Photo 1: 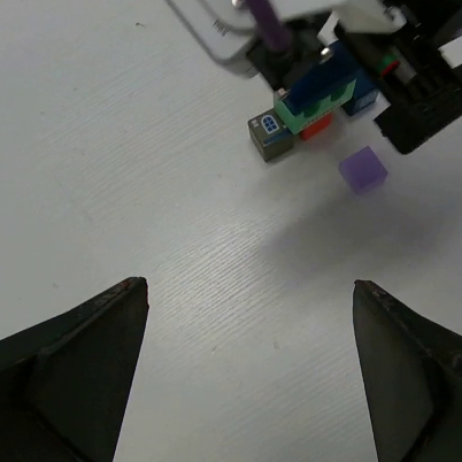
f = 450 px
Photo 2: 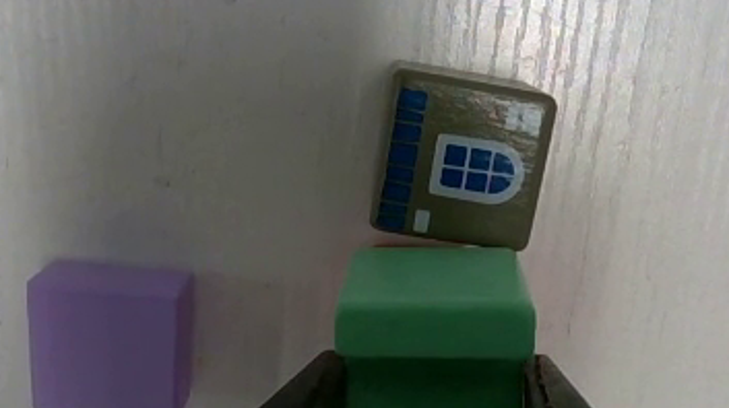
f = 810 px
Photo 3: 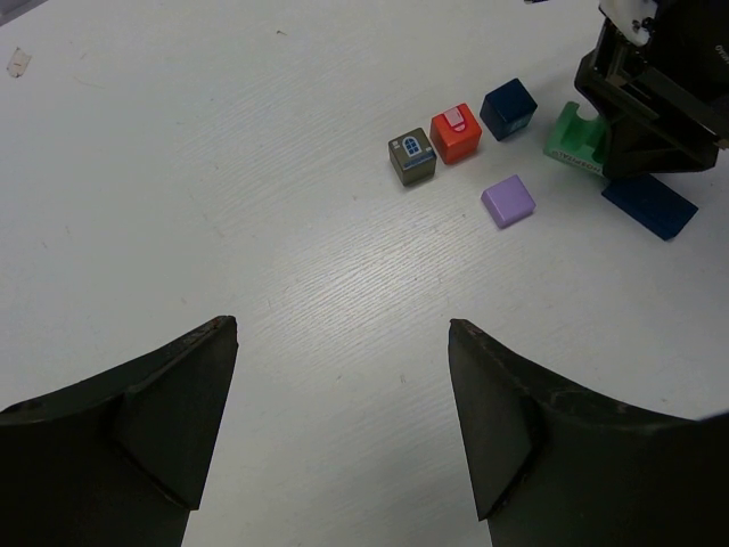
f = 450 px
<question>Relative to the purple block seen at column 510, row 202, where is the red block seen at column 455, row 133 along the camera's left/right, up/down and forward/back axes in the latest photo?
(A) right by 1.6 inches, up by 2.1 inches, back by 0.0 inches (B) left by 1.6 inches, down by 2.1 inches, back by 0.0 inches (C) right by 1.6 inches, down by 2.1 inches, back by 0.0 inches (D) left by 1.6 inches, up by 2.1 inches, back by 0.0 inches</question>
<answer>(D) left by 1.6 inches, up by 2.1 inches, back by 0.0 inches</answer>
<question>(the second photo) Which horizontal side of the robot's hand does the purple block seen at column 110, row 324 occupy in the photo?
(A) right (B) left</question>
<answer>(B) left</answer>
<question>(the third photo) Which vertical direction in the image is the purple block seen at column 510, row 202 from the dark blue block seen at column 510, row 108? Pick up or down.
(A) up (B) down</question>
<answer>(B) down</answer>
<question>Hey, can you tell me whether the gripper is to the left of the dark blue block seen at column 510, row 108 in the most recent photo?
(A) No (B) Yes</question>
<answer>(B) Yes</answer>
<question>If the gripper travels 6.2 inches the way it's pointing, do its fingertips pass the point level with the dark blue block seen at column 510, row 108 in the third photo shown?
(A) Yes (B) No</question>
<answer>(B) No</answer>
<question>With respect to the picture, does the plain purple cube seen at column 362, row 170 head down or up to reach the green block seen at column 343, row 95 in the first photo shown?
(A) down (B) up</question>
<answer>(B) up</answer>
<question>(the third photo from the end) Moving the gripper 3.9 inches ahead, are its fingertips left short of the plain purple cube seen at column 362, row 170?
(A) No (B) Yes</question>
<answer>(B) Yes</answer>
